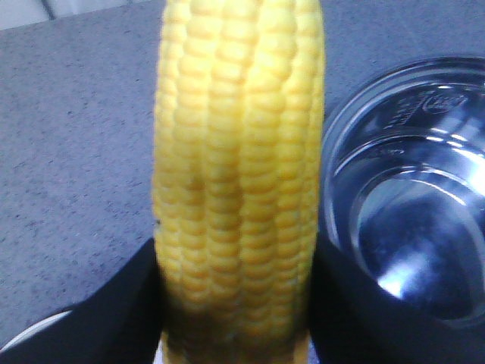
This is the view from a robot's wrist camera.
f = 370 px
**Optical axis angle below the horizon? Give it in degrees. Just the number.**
70

